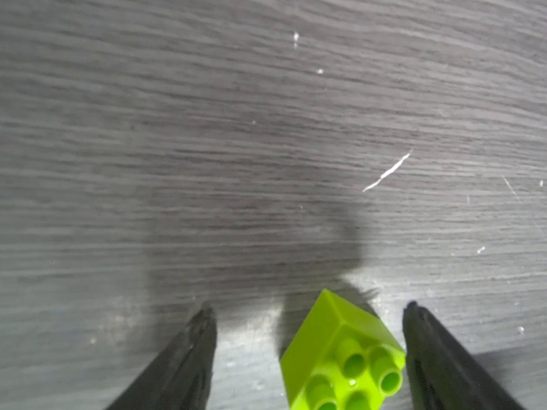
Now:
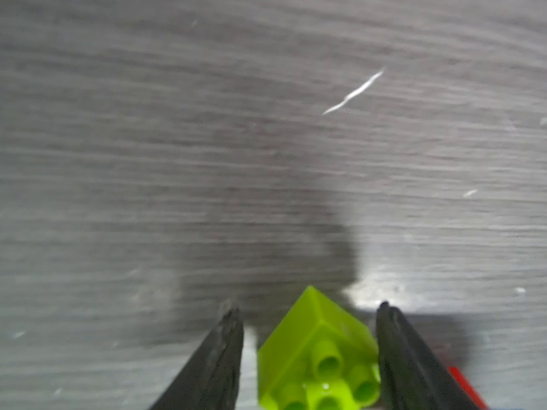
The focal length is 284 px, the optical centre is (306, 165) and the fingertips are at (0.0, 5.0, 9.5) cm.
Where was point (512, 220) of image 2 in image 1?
[515, 270]
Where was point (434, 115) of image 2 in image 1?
[452, 186]
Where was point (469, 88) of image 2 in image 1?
[480, 161]
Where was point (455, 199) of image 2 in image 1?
[469, 256]
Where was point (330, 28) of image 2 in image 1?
[367, 119]
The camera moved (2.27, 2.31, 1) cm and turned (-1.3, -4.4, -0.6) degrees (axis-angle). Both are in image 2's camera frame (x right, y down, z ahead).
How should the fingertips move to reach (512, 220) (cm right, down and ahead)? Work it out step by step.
In image 1: (515, 270)
Lens distortion: small
With the camera's turn undone = (515, 270) rotated by (1.3, 4.4, 0.6) degrees = (548, 271)
Shift in y = 271 - 220 = 51 px
Pixels from centre = 271 - 165 = 106 px
Depth = (focal length * move down - pixels from centre * move ahead) / shift = (284 * 2.31 - 106 * 1) / 51 = (656.04 - 106) / 51 = 550.04 / 51 = 10.8 cm
Right of the camera = (x - centre x) * depth / focal length = (512 - 306) * 10.8 / 284 = 7.8 cm
Down from the camera = (y - centre y) * depth / focal length = (220 - 165) * 10.8 / 284 = 2.1 cm
Offset = (right, down, depth) - fingertips = (7.8, 2.1, 10.8) - (0.0, 5.0, 9.5) = (7.8, -2.9, 1.3) cm
Would closing now pinch that exact spot? no
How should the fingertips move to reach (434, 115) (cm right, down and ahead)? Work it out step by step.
In image 1: (452, 186)
Lens distortion: small
With the camera's turn undone = (452, 186) rotated by (1.3, 4.4, 0.6) degrees = (480, 182)
Shift in y = 182 - 115 = 67 px
Pixels from centre = 182 - 165 = 17 px
Depth = (focal length * move down - pixels from centre * move ahead) / shift = (284 * 2.31 - 17 * 1) / 67 = (656.04 - 17) / 67 = 639.04 / 67 = 9.5 cm
Right of the camera = (x - centre x) * depth / focal length = (434 - 306) * 9.5 / 284 = 4.3 cm
Down from the camera = (y - centre y) * depth / focal length = (115 - 165) * 9.5 / 284 = -1.7 cm
Offset = (right, down, depth) - fingertips = (4.3, -1.7, 9.5) - (0.0, 5.0, 9.5) = (4.3, -6.7, 0.0) cm
Would closing now pinch that exact spot? no
